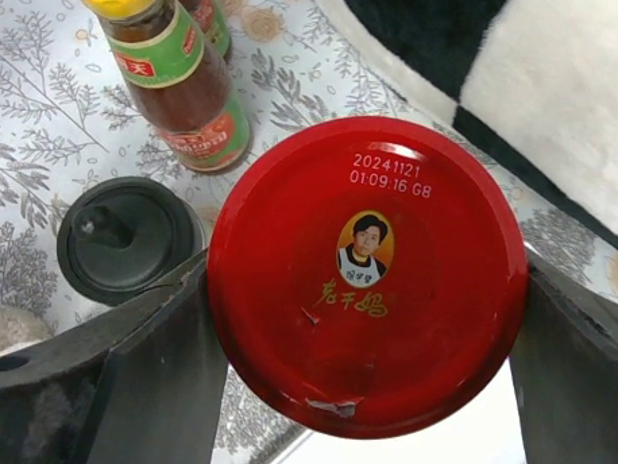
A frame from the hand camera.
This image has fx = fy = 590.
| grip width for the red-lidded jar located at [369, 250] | 6.5 cm. |
